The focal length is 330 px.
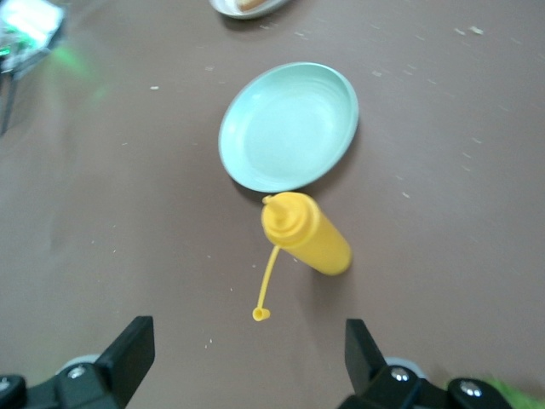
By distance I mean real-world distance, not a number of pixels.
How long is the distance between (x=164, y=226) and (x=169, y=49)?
380 mm

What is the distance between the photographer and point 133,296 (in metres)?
0.49

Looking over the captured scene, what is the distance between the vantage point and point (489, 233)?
32.6 cm

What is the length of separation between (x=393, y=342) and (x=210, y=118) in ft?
1.38

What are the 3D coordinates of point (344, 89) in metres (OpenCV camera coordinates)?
(0.091, -0.153, 0.431)

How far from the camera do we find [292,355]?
36.6 centimetres

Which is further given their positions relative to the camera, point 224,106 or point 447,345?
point 224,106

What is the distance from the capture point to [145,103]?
2.073 feet

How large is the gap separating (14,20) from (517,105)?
3.585ft

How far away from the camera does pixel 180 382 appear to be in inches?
16.15

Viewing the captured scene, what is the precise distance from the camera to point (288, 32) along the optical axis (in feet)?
1.76

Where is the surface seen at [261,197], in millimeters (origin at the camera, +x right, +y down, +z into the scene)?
(-18, -12, 452)

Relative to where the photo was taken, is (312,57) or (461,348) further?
(312,57)

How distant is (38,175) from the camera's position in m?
0.70

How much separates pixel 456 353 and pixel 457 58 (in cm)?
33.7

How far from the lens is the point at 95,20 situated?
83.4 centimetres

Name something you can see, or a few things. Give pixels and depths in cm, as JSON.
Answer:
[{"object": "bottle", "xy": [306, 236], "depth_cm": 25.8}]

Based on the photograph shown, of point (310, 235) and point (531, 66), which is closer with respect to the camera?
point (310, 235)
